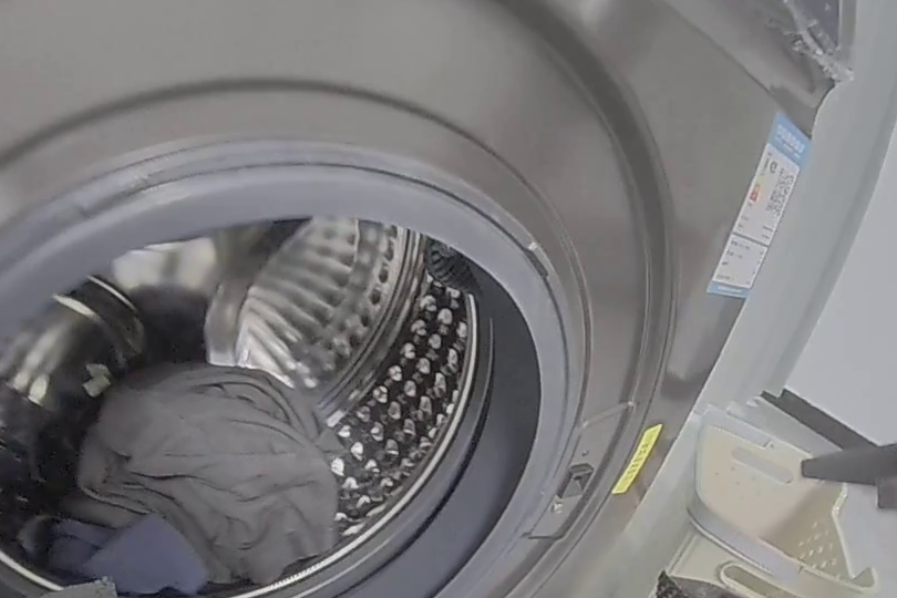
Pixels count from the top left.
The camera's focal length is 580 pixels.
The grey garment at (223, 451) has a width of 6.9 inches.
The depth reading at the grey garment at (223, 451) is 14.2 inches.
